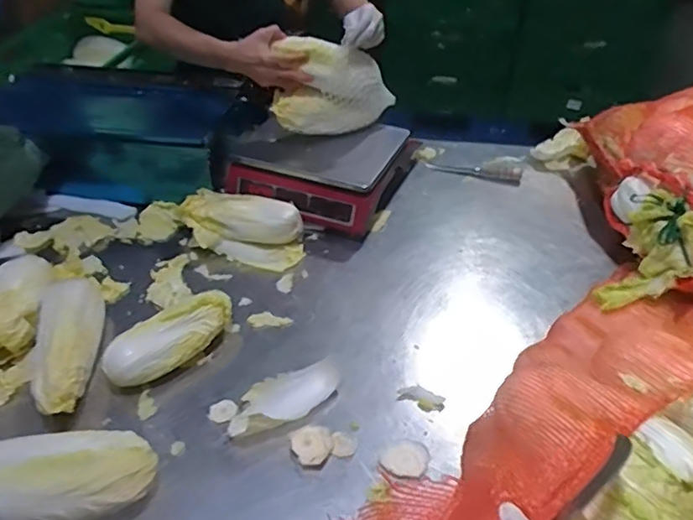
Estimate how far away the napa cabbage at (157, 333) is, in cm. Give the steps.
Edge pixels: (103, 372), (231, 306)
Real span ≈ 21.5 cm
Span in pixels = √((231 - 103)² + (372 - 306)²) = 144 px
Focal length ≈ 580 px
Distance = focal length · real span / span in pixels = 580 · 21.5 / 144 = 86.6 cm
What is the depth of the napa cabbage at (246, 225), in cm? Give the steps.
Edge pixels: (174, 210), (302, 235)
Real span ≈ 23.7 cm
Span in pixels = √((302 - 174)² + (235 - 210)²) = 130 px
Distance = focal length · real span / span in pixels = 580 · 23.7 / 130 = 105.7 cm
